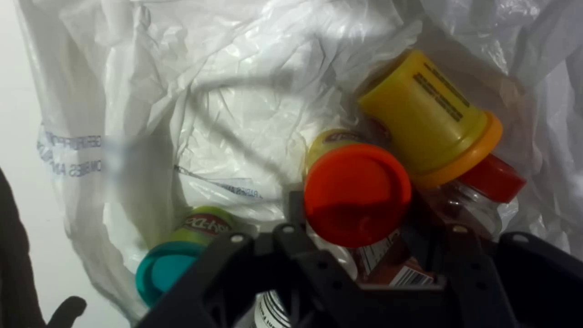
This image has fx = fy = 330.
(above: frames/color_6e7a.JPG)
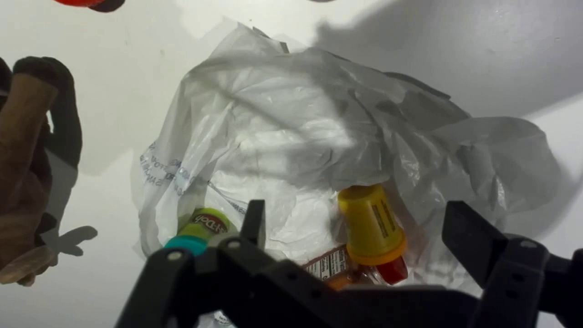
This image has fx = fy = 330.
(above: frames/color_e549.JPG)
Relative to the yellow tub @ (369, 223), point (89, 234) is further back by 9cm.
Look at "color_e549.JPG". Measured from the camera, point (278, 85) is 24cm away.
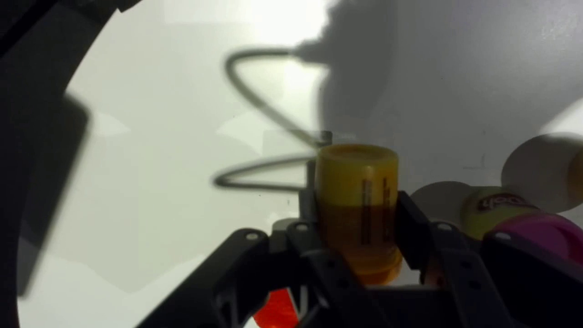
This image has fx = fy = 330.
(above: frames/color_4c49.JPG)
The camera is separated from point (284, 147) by 22cm.
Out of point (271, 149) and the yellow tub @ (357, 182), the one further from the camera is point (271, 149).
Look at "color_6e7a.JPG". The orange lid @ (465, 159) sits 15cm from the camera.
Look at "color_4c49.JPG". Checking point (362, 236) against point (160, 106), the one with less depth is point (362, 236).
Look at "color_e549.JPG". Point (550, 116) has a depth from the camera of 25cm.
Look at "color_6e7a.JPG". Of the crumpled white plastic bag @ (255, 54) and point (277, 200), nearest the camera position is the crumpled white plastic bag @ (255, 54).
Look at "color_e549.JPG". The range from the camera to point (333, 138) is 27cm.
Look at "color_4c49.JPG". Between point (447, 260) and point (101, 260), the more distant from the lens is point (101, 260).
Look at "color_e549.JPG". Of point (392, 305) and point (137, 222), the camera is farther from point (137, 222).
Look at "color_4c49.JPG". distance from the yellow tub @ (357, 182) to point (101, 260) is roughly 25cm
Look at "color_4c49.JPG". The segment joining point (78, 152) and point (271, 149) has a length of 15cm.
